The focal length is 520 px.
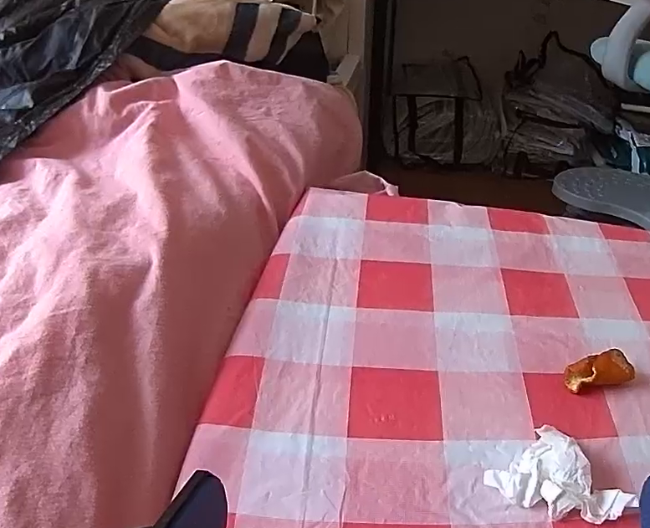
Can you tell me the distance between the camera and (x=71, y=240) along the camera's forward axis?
1.137 feet

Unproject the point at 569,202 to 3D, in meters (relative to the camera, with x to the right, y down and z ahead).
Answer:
(0.493, -0.138, 0.971)

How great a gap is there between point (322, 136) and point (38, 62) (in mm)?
402

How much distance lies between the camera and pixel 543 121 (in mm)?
1300

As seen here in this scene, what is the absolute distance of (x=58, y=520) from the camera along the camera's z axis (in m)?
0.209

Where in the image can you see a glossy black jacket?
(7, 64)

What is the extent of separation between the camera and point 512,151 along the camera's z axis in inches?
53.57

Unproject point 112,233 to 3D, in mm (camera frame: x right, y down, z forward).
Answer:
(-162, -27, 368)

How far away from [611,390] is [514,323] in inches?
3.35

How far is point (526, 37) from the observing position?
1.418 metres

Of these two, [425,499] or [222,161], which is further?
[222,161]

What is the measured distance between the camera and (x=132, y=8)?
597 millimetres

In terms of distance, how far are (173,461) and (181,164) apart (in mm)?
278

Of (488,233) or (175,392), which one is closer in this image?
(175,392)

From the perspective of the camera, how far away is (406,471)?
261 mm

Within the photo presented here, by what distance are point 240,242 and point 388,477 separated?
0.729ft

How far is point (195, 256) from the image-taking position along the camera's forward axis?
1.201ft

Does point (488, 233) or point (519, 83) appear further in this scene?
point (519, 83)
